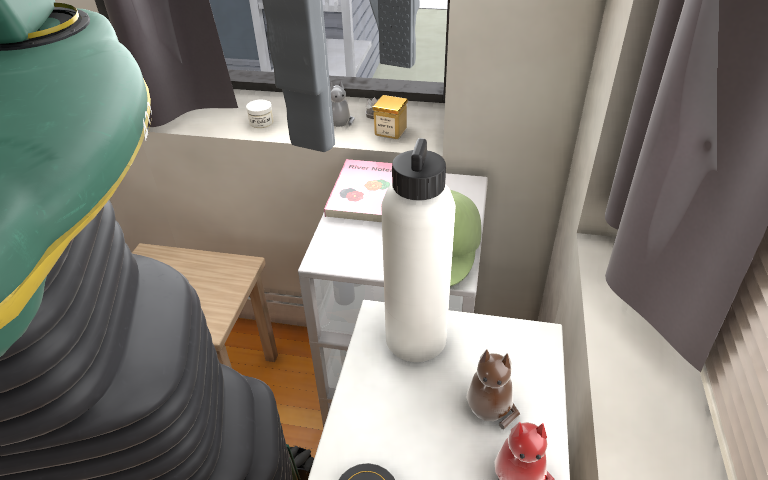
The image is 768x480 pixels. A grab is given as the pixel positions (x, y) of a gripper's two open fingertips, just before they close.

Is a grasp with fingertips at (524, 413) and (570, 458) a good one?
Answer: No

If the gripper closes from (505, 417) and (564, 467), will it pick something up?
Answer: Yes

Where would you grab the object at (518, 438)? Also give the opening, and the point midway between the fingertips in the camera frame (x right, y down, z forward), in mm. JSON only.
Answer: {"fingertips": [[499, 436], [556, 455]], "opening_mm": 61, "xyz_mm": [155, 222, 629]}

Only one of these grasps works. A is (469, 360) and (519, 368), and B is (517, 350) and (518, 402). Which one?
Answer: A

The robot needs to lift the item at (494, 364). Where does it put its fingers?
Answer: [[468, 368], [519, 378]]

